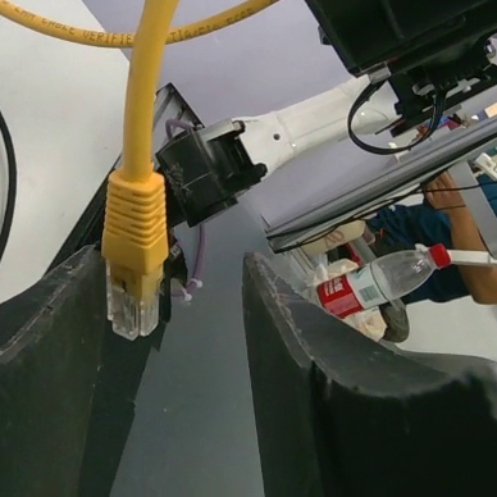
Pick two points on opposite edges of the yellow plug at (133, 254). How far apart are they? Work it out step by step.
Physical size ≈ 1.5 cm
Edges: (103, 254), (167, 254)
Size in pixels = 167 − 103 = 64 px
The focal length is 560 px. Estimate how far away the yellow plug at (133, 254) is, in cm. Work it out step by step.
Depth = focal length × physical size ÷ size in pixels = 560 × 1.5 ÷ 64 = 13.1 cm
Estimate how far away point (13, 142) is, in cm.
50.0
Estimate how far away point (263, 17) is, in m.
0.761
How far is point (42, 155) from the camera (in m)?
0.525
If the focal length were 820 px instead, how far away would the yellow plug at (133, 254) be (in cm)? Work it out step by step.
Depth = focal length × physical size ÷ size in pixels = 820 × 1.5 ÷ 64 = 19.2 cm
